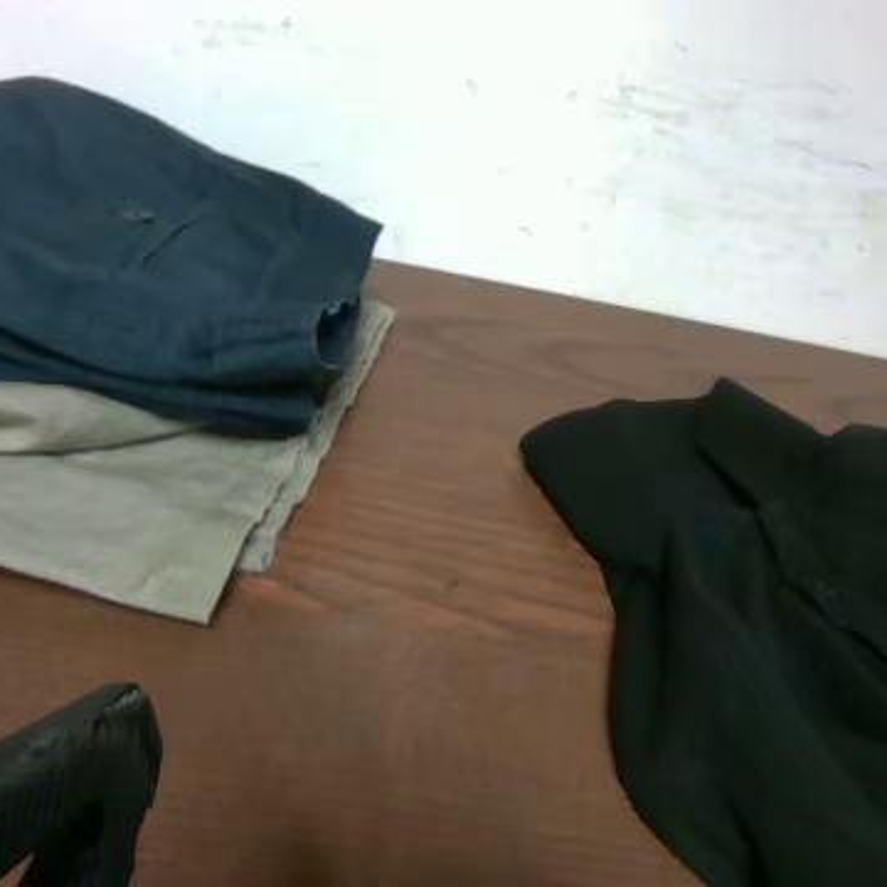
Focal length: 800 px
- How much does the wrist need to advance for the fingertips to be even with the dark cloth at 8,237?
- about 0.262 m
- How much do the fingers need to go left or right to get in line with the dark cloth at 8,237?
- left 0.222 m
